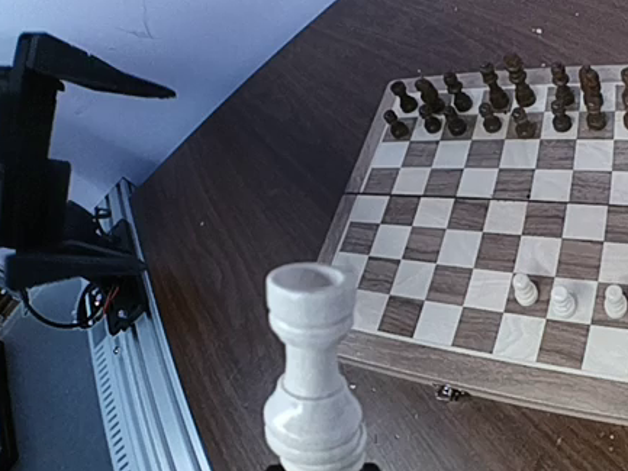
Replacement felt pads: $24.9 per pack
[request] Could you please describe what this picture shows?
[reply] A white chess piece stands in the foreground on a dark wooden table, near a chessboard set with dark and white pieces, with black gripper fingers at the left edge.
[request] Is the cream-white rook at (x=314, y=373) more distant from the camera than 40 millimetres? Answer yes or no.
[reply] yes
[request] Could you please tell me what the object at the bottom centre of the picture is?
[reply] A white chess rook.
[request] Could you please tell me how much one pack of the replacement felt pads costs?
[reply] $24.9
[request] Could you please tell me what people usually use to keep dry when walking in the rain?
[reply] An umbrella.
